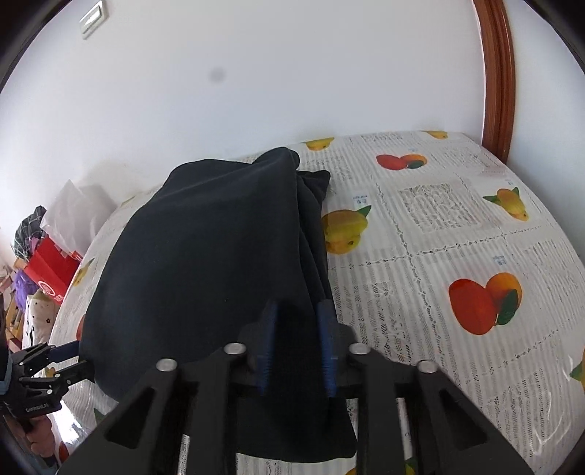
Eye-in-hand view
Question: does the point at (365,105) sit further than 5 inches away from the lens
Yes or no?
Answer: yes

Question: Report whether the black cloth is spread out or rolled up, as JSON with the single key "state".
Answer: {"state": "spread out"}

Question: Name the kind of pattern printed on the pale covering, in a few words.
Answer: colourful fruit

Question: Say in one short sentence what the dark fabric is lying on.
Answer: The dark fabric is lying on a table with a fruit-patterned covering.

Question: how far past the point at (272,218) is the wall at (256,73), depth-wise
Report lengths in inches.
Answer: 5.8 inches

